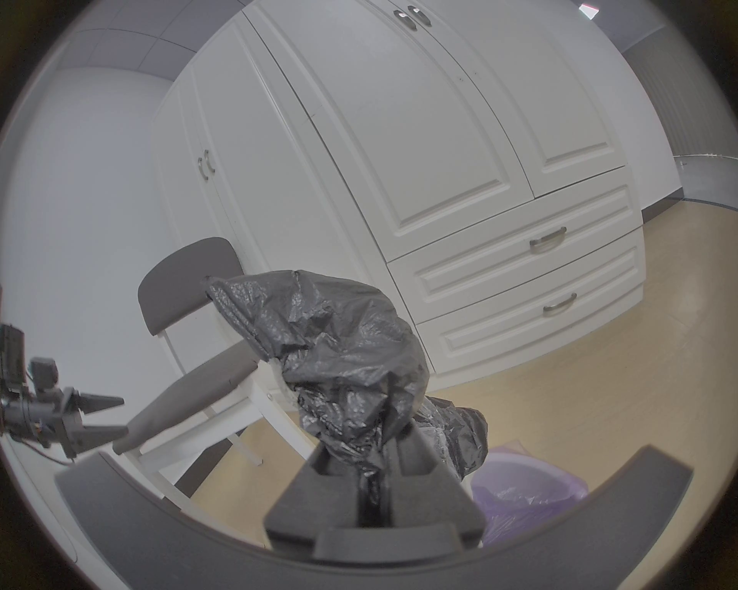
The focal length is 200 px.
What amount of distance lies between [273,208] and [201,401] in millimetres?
496

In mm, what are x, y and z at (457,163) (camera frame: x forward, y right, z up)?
(375, 197, 296)

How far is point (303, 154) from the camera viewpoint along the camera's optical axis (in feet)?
1.442

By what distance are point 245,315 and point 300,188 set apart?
1.718 ft

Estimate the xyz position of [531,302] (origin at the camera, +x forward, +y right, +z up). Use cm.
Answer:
(43.1, 42.2, -1.8)

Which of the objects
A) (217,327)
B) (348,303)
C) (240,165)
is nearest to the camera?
(348,303)

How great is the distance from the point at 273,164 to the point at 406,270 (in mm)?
471

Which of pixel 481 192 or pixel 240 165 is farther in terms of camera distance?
pixel 240 165

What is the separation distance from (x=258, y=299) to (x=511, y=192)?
52.8 cm

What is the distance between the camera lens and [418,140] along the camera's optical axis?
376mm

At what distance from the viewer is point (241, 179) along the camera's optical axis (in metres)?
0.496

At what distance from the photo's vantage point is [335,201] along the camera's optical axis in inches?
18.34

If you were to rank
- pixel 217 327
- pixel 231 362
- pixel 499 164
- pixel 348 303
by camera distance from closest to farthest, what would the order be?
pixel 348 303
pixel 231 362
pixel 499 164
pixel 217 327

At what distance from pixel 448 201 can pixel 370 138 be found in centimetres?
23.7

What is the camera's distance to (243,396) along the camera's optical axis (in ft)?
0.841

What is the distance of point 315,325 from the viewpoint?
0.061 metres

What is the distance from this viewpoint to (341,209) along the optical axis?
469 mm

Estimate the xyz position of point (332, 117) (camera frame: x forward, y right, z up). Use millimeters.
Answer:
(391, -92, 445)

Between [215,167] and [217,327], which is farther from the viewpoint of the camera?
[217,327]

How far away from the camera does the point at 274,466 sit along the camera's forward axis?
0.533 meters

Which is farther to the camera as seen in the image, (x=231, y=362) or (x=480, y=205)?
(x=480, y=205)

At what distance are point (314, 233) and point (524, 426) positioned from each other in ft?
2.325

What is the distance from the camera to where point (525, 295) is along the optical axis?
43.0 centimetres
